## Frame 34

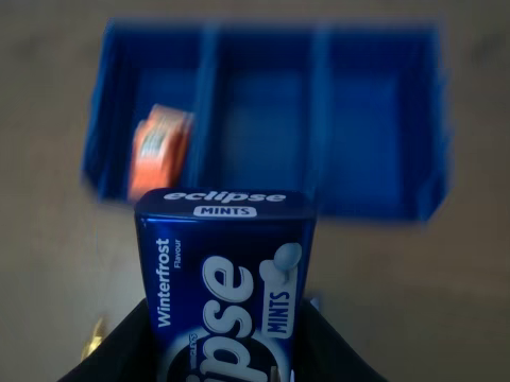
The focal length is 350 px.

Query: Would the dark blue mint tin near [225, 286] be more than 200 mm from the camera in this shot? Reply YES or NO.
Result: NO
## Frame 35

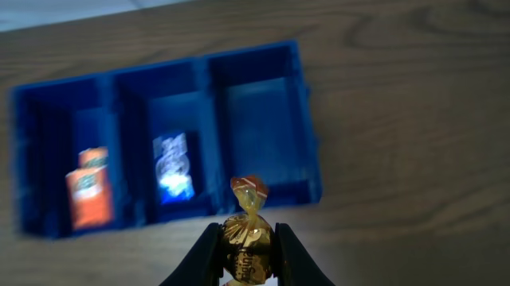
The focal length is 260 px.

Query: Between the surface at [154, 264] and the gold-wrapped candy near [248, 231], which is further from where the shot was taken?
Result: the surface at [154, 264]
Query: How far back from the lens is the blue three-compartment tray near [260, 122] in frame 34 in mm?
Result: about 371 mm
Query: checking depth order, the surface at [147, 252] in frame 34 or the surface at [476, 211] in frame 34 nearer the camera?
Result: the surface at [147, 252] in frame 34
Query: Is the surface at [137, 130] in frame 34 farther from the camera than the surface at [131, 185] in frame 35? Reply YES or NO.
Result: YES
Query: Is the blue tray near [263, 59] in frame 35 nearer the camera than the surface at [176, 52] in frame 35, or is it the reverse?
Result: the blue tray near [263, 59] in frame 35
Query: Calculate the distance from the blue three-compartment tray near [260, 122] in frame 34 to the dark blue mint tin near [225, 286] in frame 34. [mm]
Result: about 317 mm
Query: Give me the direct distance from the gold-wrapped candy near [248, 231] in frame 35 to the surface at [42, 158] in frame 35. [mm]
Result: about 295 mm
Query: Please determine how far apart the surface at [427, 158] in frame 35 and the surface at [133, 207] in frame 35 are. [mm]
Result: about 346 mm
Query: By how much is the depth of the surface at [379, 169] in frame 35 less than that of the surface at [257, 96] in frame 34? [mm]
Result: 58 mm
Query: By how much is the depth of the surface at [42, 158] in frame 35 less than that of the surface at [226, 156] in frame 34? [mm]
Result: 83 mm
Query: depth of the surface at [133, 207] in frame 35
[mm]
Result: about 269 mm
